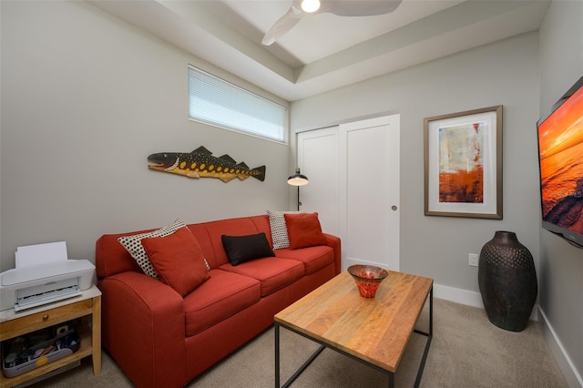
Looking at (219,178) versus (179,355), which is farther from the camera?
(219,178)

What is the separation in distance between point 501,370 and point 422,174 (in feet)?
5.92

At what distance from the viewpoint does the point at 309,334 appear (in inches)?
46.2

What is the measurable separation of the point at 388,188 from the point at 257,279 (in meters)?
1.99

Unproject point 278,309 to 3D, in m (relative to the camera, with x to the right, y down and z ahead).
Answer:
(-0.11, 0.98, 2.02)

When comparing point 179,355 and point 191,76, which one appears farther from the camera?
point 191,76

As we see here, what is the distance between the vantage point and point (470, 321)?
2145mm

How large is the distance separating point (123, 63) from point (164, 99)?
40 centimetres

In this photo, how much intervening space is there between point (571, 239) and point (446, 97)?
193 cm

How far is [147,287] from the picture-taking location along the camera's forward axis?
1.45 metres

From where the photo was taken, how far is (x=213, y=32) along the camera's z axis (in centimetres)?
225

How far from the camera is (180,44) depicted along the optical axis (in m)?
2.39

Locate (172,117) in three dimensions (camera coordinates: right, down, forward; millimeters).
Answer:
(-1194, -773, 2402)

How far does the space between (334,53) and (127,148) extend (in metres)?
2.50

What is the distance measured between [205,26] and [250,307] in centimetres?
245

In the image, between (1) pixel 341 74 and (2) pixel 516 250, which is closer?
(2) pixel 516 250

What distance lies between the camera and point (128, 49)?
6.86ft

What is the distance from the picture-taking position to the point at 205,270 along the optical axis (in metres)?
1.82

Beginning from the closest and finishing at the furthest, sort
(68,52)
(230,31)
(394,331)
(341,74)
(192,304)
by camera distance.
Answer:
(394,331) → (192,304) → (68,52) → (230,31) → (341,74)

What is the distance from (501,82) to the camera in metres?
2.32

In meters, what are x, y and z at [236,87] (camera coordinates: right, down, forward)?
(-0.71, -1.36, 3.07)

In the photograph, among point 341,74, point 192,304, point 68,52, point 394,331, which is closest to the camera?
point 394,331

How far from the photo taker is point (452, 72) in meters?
2.57
